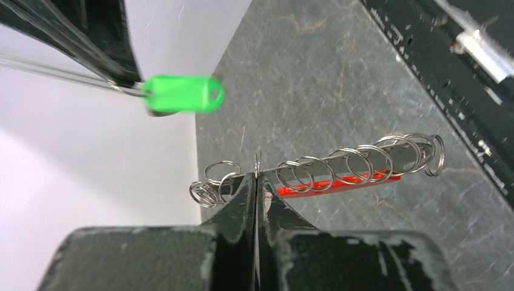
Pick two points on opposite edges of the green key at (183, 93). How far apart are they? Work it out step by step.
Actual size ≈ 2.0 cm
Edge pixels: (183, 76), (183, 111)
Apparent size = 111 - 76 = 35 px
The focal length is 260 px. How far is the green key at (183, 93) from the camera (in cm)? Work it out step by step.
Depth = focal length × actual size / apparent size = 260 × 2.0 / 35 = 14.9 cm
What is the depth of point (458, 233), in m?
0.251
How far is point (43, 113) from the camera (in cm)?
78.7
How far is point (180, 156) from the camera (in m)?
0.953
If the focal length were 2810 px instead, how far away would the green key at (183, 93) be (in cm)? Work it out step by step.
Depth = focal length × actual size / apparent size = 2810 × 2.0 / 35 = 160.6 cm
